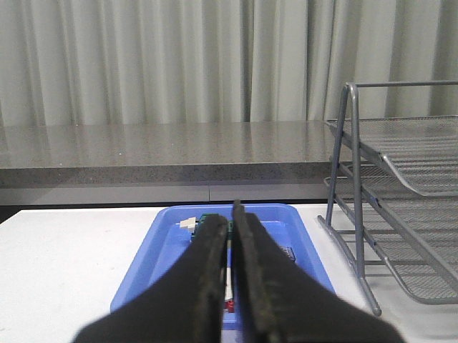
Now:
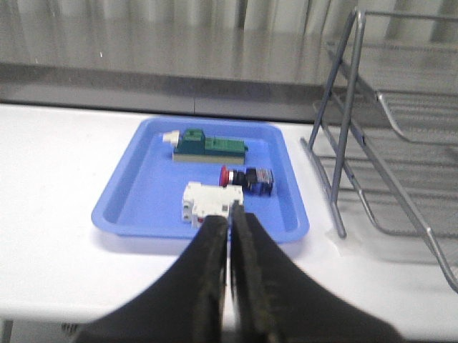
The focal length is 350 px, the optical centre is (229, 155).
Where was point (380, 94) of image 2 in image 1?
[384, 155]
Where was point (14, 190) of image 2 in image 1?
[33, 290]
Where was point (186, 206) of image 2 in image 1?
hidden
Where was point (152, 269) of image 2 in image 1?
out of view
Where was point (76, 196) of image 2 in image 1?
[94, 292]
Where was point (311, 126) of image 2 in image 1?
[326, 203]
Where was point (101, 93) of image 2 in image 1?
[120, 189]
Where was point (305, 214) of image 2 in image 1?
[333, 290]
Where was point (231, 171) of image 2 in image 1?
hidden
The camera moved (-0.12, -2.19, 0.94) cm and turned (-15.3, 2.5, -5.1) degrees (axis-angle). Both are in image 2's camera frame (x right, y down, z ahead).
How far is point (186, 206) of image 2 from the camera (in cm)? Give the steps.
In image 1: hidden, so can't triangulate
Estimated depth ~ 43.8 cm
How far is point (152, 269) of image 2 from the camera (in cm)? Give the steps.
In image 1: out of view, so can't triangulate
Estimated depth ~ 38.7 cm
